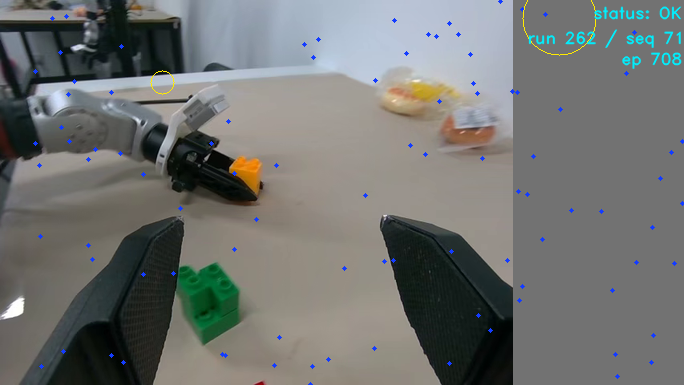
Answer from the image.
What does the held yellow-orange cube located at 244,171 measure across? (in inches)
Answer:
About 1.4 inches
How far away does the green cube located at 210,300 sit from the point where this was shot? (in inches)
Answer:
About 8.4 inches
